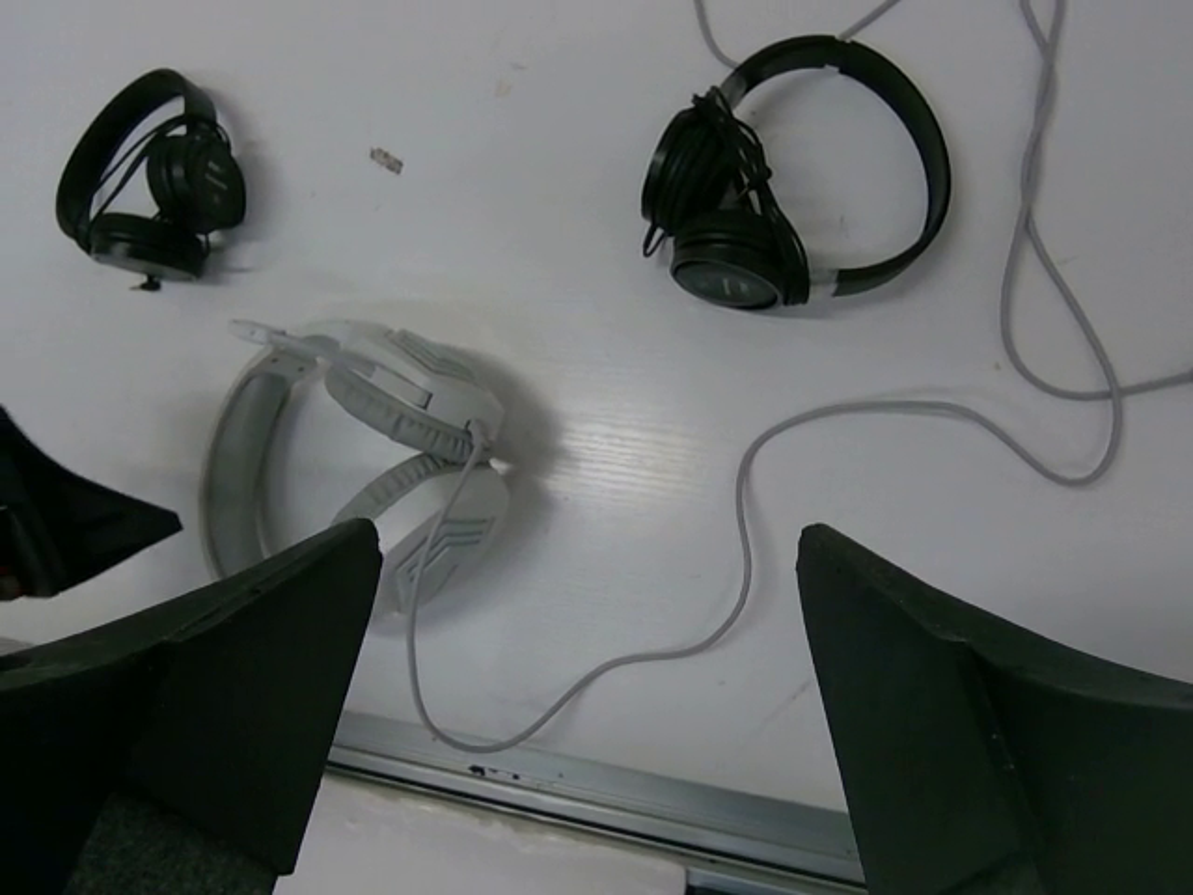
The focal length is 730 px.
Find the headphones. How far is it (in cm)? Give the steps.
Location: (739, 256)
Edges: (641, 196), (945, 146)
Span in pixels = √((945 - 641)² + (196 - 146)²) = 308 px
True span ≈ 17.2 cm
Depth = focal length · true span / span in pixels = 730 · 17.2 / 308 = 40.8 cm
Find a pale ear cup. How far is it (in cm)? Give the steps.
Location: (403, 424)
Edges: (324, 381), (468, 455)
Span in pixels = √((468 - 324)² + (455 - 381)²) = 162 px
True span ≈ 9.0 cm
Depth = focal length · true span / span in pixels = 730 · 9.0 / 162 = 40.6 cm
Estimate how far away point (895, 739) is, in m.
0.10
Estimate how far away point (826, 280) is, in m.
0.39
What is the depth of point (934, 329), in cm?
41.8
